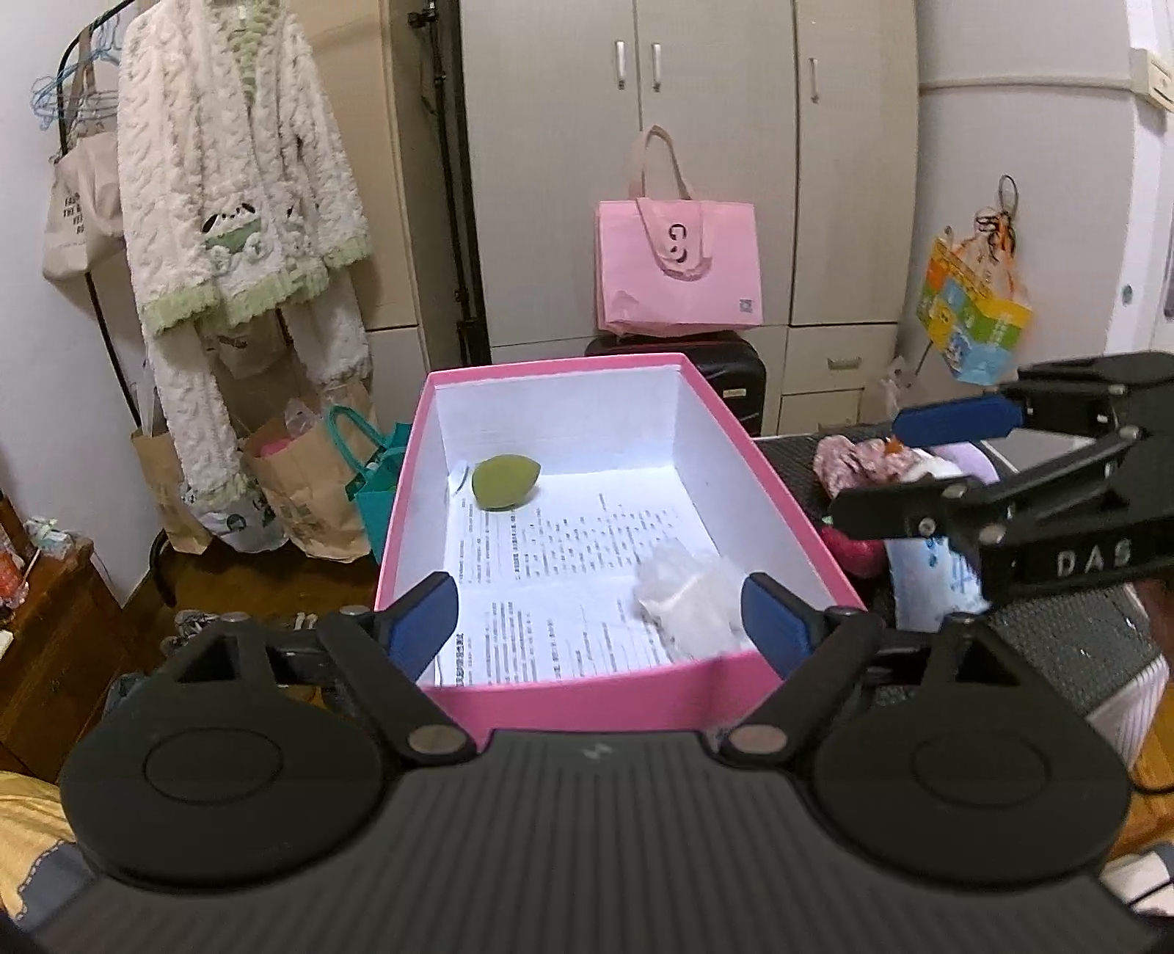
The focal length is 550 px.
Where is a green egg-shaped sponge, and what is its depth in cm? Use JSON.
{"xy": [505, 481], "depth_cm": 43.7}
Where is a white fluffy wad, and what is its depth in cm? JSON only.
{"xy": [686, 601], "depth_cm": 30.6}
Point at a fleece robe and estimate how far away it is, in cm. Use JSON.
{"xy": [235, 191], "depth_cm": 66.0}
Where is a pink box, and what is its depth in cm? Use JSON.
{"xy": [587, 704], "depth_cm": 18.9}
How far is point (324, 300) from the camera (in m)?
1.059
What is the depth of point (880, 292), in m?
1.190
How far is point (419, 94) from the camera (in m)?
1.047
